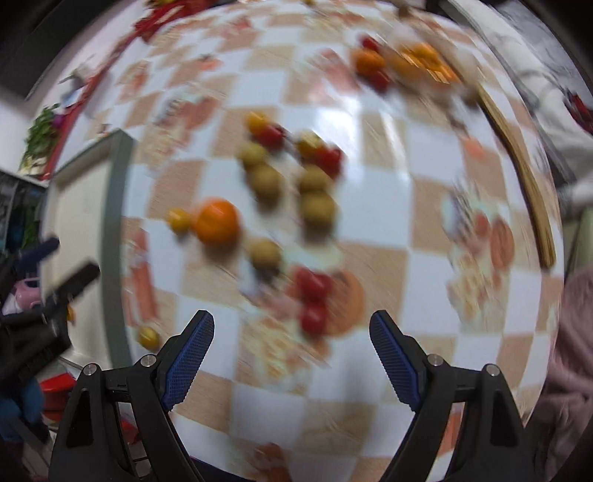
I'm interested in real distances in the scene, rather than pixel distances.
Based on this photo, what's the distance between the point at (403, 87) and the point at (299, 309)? 26.1 centimeters
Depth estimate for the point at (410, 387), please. 6.2 centimeters
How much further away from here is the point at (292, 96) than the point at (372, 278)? 3.0 centimeters
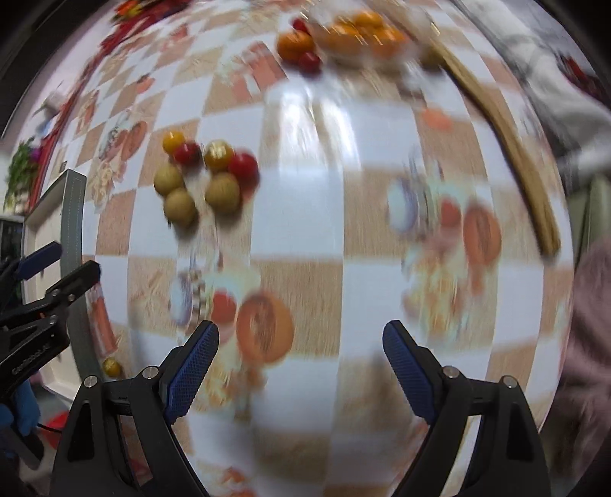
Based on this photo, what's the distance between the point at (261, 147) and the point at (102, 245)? 19.7 centimeters
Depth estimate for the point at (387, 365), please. 14.4 centimeters
